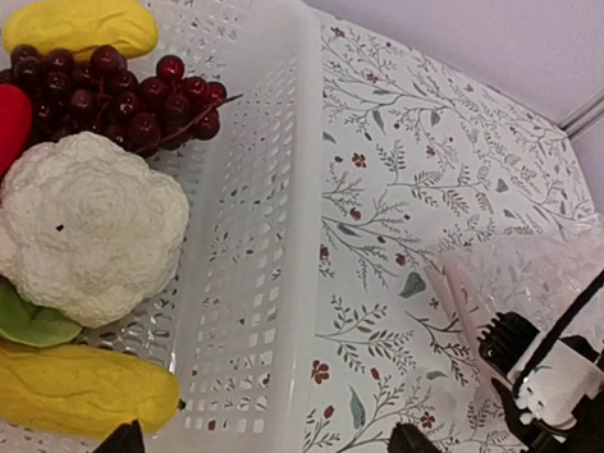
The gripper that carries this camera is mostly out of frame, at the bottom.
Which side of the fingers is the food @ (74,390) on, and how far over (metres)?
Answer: left: 0.090 m
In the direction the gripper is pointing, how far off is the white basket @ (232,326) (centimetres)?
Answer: about 11.7 cm
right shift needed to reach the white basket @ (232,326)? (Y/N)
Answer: N
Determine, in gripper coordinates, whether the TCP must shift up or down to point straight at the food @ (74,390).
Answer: down
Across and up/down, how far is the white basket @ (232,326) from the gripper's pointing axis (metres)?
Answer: left: 0.018 m, then down: 0.057 m
